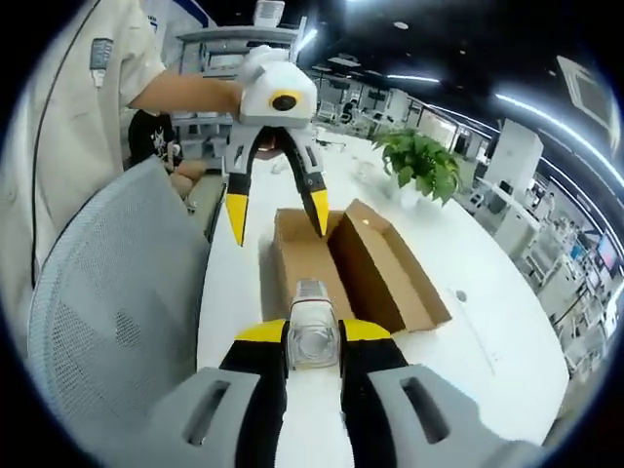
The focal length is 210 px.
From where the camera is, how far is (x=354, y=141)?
158.4cm

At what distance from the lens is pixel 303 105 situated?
0.564 ft

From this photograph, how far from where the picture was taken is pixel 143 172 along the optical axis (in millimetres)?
233

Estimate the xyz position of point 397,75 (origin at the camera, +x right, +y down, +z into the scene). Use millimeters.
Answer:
(2421, -4449, 4275)

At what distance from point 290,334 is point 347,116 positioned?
20.908 feet

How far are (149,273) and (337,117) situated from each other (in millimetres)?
6281

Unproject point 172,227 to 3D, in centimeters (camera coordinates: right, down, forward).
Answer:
(-24.7, -0.5, 30.0)

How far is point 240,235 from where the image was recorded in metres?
0.18

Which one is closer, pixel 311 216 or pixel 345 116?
pixel 311 216

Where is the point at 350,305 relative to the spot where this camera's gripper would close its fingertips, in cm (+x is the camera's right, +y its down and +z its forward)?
(5.9, 8.5, 23.5)

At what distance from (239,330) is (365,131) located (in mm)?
6020

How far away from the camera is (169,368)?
0.19 meters

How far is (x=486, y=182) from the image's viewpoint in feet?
8.30

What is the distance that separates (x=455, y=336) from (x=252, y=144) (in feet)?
1.69

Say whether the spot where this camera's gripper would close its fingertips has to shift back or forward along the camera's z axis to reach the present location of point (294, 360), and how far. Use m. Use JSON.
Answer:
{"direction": "back", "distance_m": 0.035}

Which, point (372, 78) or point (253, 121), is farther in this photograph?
point (372, 78)

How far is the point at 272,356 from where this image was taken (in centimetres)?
7.1

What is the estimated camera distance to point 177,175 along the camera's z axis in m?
1.09

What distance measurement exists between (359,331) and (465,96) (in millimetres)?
6155

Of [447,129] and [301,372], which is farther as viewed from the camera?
[447,129]

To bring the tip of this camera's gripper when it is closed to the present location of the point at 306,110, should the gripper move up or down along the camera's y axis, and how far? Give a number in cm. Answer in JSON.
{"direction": "up", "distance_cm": 17.4}

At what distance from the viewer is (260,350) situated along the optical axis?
7.4 cm

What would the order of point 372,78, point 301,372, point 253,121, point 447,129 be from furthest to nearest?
point 372,78
point 447,129
point 301,372
point 253,121

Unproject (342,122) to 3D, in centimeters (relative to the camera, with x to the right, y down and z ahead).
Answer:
(88.0, -319.4, 542.5)

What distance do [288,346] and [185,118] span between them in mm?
2661

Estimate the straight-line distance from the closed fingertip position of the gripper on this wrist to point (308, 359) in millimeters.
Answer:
40

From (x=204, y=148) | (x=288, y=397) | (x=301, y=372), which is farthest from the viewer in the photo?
(x=204, y=148)
